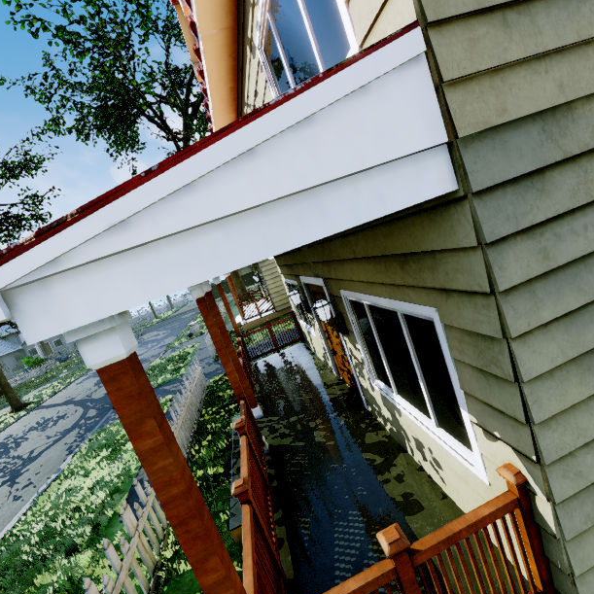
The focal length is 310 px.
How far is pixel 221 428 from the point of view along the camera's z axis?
7.04 meters

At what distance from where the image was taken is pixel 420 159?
1426mm

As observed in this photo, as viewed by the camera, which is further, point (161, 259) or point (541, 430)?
point (541, 430)

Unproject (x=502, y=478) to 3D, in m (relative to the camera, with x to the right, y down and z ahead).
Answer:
(1.37, 1.21, 2.08)

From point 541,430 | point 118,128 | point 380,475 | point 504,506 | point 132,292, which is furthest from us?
point 118,128

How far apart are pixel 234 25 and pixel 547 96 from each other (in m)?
4.07

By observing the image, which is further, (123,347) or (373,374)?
(373,374)

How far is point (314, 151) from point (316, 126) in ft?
0.33

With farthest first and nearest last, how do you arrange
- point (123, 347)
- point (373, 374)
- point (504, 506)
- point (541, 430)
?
point (373, 374) → point (504, 506) → point (541, 430) → point (123, 347)

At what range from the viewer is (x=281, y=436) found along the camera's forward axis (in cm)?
513

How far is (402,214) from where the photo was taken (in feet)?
6.59

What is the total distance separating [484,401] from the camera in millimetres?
1928

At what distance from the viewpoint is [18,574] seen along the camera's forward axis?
4.97 m

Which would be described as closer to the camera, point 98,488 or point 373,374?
point 373,374

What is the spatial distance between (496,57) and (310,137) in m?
0.96

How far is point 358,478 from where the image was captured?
3.69 meters

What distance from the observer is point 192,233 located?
1270 mm

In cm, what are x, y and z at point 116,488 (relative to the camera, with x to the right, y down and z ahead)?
(-370, 392, 644)

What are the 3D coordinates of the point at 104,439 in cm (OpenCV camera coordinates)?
(-555, 412, 906)

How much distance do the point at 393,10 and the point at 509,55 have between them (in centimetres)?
59

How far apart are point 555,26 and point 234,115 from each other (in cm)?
593

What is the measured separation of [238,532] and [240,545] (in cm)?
14

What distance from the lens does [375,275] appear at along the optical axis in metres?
2.78
